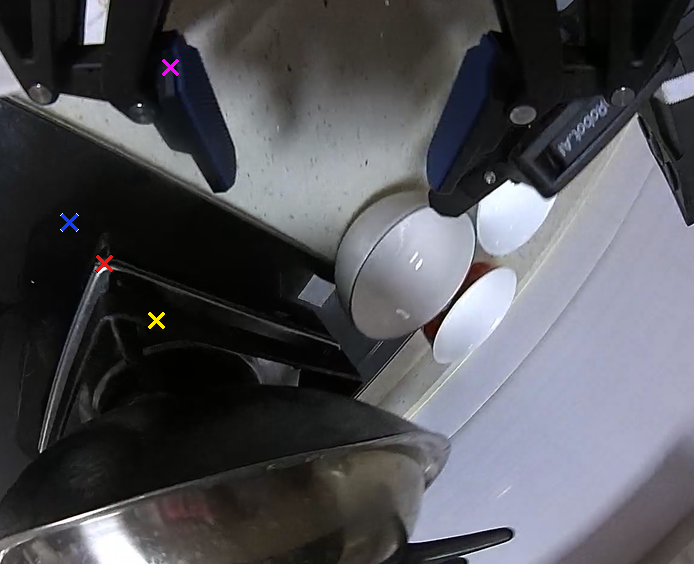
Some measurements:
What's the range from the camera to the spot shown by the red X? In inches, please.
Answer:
roughly 6.5 inches
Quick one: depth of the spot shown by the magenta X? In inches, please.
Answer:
roughly 2.4 inches
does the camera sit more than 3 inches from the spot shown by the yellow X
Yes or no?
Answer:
yes
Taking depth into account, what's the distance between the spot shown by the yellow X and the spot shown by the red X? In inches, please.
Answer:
roughly 1.8 inches
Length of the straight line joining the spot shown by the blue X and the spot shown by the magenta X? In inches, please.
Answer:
roughly 5.4 inches
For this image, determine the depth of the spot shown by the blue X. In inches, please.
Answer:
roughly 5.9 inches
